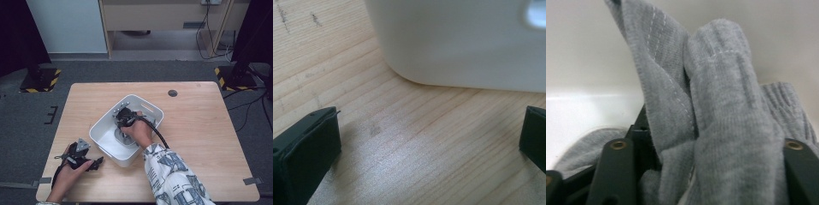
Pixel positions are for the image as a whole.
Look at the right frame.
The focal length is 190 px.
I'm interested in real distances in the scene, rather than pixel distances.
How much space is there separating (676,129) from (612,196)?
0.034 metres

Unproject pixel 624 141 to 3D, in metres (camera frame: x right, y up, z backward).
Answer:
(-0.023, -0.016, -0.074)

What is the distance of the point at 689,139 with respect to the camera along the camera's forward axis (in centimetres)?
7.8

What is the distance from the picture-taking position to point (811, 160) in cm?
6.6

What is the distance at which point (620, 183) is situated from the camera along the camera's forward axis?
0.179ft

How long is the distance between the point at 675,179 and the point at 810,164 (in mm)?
48

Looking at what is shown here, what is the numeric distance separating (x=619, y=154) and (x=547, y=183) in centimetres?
2.2

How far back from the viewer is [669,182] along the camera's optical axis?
70 millimetres

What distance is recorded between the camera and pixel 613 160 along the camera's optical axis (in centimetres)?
6.4

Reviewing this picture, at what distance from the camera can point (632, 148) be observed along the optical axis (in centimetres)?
7.1

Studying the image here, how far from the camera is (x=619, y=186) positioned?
0.176ft

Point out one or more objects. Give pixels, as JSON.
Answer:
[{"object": "bunched grey knitted cloth", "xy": [712, 111]}]

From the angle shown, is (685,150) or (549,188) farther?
(685,150)

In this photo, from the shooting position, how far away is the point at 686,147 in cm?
7.6

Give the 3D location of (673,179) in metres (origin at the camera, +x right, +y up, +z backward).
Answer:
(-0.003, -0.029, -0.070)
